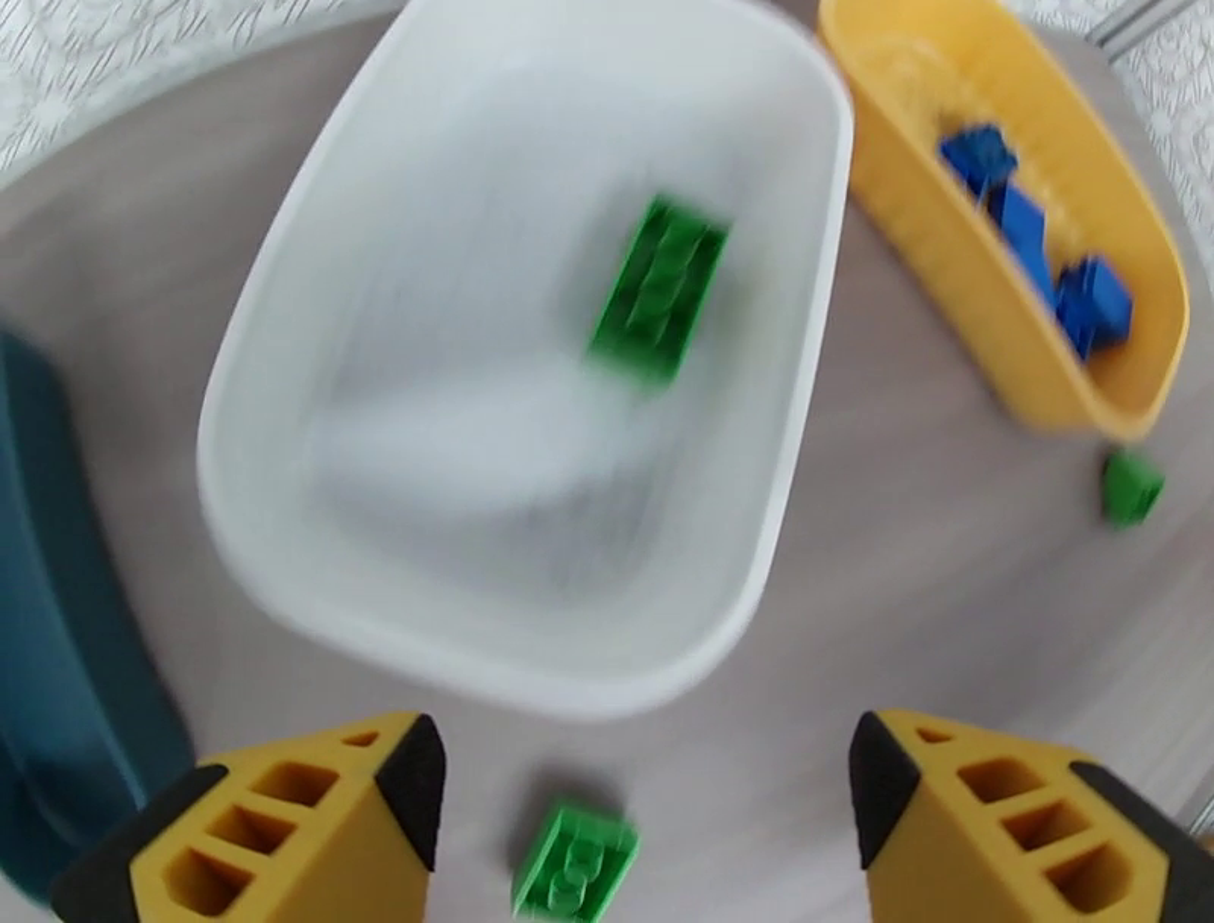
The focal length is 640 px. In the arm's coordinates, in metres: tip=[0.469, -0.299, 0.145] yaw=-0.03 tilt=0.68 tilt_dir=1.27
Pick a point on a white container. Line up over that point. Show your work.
White container: at (454, 228)
Spot straight below the gripper: (579, 685)
Offset right in the picture ≈ -0.042 m
Offset up in the picture ≈ 0.151 m
Picture right, in the arm's axes = (cos(yaw), sin(yaw)) = (cos(-0.03), sin(-0.03)) = (1.000, -0.030)
Picture up, in the arm's axes = (-sin(yaw), cos(yaw)) = (0.030, 1.000)
Move = offset right × picture right + offset up × picture up = -0.042 × (1.000, -0.030) + 0.151 × (0.030, 1.000) = (-0.037, 0.152) m
New position = tip + move = (0.469, -0.299) + (-0.037, 0.152) = (0.432, -0.147) m
Distance to move = √((-0.037)² + 0.152²) = 0.156 m
Lined up to begin with (within 0.02 m)? 0.156 ≥ 0.02, so no
